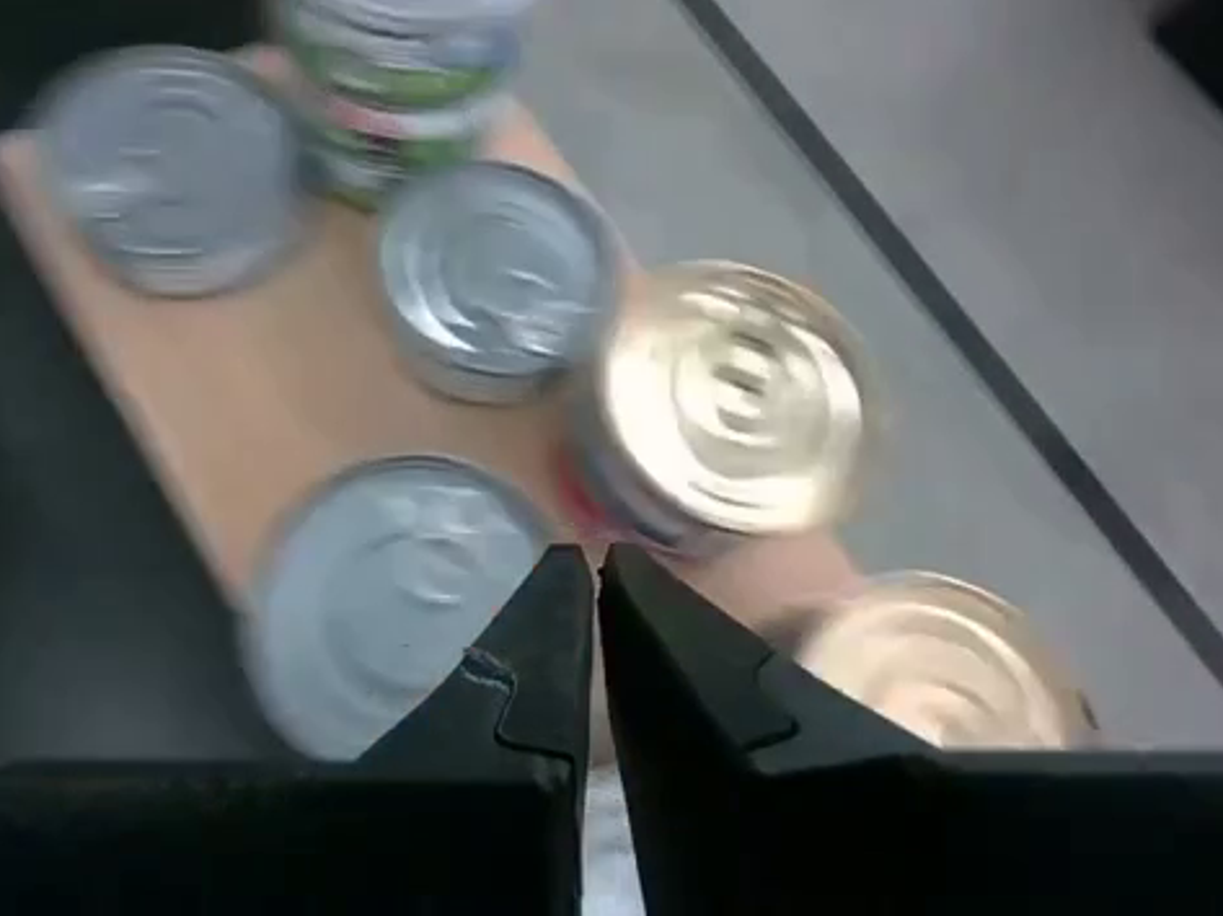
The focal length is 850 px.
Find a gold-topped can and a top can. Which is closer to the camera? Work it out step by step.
Gold-topped can: at (926, 648), depth ≈ 22.4 cm
Top can: at (735, 381), depth ≈ 25.0 cm
Depths: 22.4 < 25.0
Closer to the camera: gold-topped can
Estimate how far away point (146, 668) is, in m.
0.39
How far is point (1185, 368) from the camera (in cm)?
162.6
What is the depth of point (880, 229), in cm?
159.8
